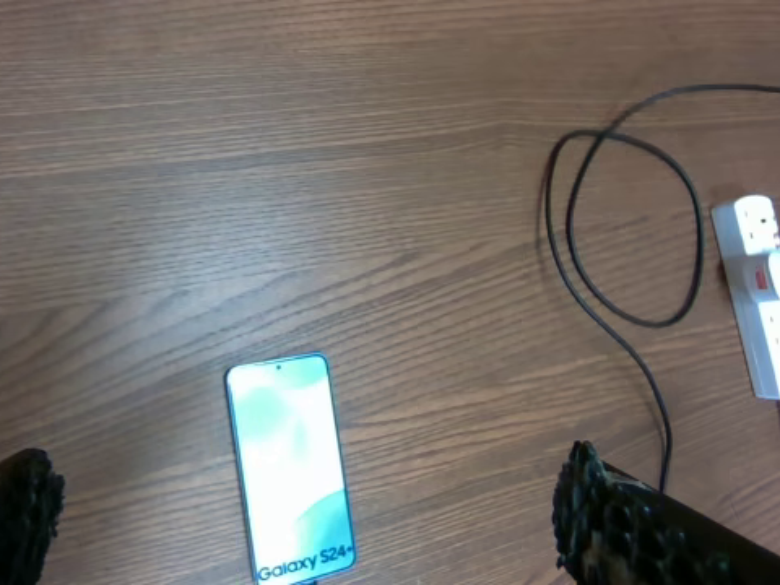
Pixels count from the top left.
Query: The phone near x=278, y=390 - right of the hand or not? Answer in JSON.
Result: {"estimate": false}
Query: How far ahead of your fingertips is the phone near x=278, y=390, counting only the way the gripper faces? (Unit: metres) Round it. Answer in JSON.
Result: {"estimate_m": 0.24}
